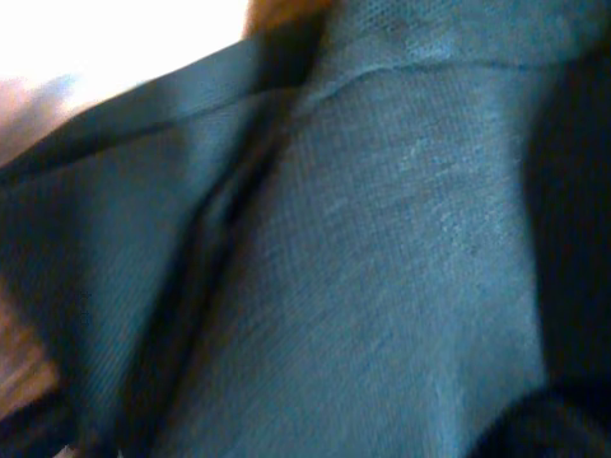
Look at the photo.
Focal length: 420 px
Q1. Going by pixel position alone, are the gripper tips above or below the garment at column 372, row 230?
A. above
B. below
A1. B. below

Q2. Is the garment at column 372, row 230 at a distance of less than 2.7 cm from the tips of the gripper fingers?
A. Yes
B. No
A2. B. No

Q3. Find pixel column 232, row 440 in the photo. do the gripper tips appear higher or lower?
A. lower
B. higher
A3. B. higher

